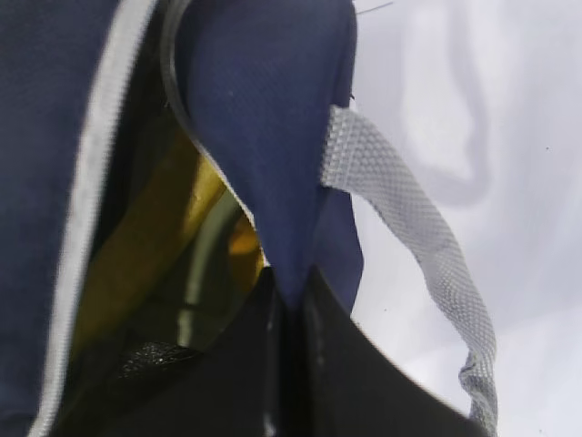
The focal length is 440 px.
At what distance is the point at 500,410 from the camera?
0.293m

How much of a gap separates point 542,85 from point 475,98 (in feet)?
0.137

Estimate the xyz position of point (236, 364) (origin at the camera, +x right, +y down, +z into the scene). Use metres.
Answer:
(-0.009, 0.027, 0.074)

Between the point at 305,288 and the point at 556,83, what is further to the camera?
the point at 556,83

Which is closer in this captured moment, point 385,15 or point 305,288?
point 305,288

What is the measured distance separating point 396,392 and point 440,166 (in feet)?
0.844

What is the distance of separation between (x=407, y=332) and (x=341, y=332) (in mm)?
243

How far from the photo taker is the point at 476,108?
0.983ft

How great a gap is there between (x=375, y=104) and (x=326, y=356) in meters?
0.260

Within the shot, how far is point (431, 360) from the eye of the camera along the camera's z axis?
0.998 feet

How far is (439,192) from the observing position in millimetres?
304

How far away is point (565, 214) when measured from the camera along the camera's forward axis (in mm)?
289

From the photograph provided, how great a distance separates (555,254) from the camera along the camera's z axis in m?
0.290

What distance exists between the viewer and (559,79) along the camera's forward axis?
29.1cm

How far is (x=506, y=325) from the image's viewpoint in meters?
0.295

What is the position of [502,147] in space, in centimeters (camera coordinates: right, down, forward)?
(13.8, -3.6, 29.6)
